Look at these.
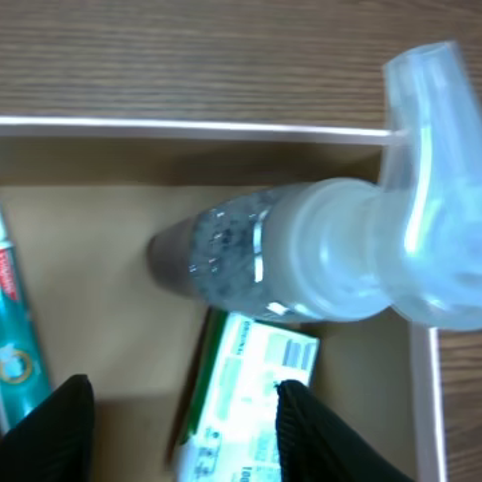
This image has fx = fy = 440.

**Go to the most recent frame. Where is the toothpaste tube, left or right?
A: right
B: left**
B: left

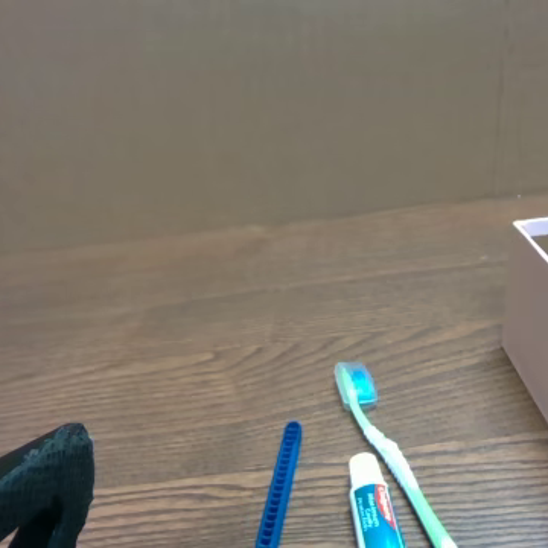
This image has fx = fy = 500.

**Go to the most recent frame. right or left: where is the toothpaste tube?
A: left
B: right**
B: right

